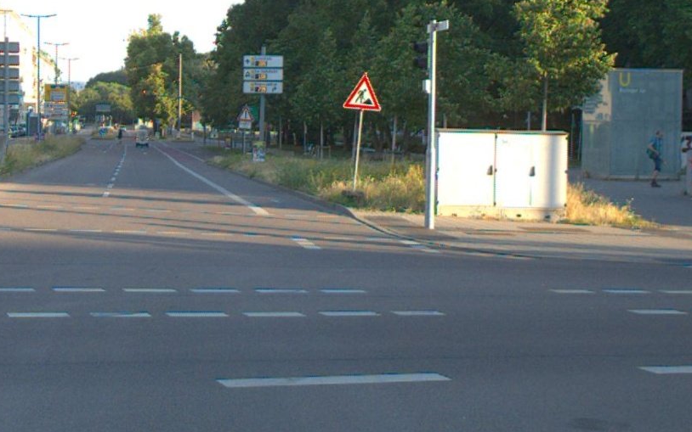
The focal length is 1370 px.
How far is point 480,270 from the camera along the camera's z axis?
721 inches

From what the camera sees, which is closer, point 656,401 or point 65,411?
point 65,411

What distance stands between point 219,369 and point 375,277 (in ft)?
24.8

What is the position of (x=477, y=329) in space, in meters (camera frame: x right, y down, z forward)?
(1.09, 0.91, 11.87)

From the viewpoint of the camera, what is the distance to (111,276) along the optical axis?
15672 millimetres

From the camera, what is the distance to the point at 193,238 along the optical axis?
22.0m

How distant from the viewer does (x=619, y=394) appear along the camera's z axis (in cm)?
901

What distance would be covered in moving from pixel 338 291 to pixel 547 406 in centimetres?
673

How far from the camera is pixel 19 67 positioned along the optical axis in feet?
204

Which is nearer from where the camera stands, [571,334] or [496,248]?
[571,334]

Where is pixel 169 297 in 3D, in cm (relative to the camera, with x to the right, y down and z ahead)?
(-175, 78, 1366)

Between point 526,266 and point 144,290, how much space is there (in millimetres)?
6939

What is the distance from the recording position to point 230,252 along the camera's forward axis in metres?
19.5

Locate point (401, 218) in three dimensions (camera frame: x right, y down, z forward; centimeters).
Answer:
(111, 4, 2841)

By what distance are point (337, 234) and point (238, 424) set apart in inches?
656

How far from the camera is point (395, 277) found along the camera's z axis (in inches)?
665

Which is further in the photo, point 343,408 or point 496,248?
point 496,248

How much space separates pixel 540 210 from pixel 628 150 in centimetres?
2726

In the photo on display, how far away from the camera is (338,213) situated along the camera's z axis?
29908 millimetres

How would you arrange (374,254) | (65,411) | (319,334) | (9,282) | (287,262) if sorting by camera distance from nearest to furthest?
(65,411)
(319,334)
(9,282)
(287,262)
(374,254)

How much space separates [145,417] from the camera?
7.77 meters

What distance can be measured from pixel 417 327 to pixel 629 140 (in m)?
44.8

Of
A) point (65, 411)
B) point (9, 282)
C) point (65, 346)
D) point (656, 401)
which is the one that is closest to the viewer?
point (65, 411)
